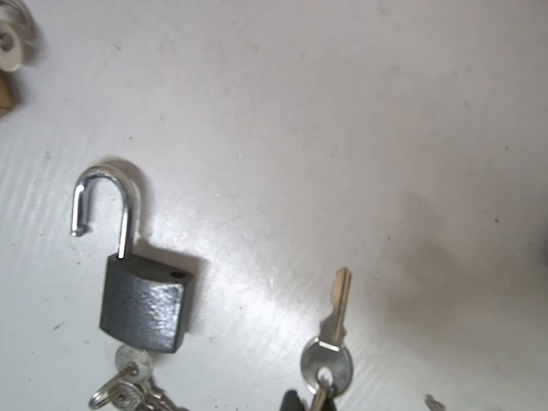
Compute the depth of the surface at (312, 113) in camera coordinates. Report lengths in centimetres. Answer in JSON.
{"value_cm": 11.8}
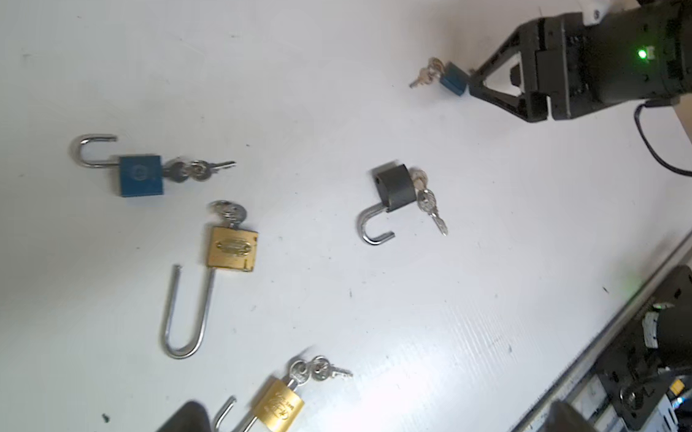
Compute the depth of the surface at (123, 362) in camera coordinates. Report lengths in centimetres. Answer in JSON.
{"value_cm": 26.1}
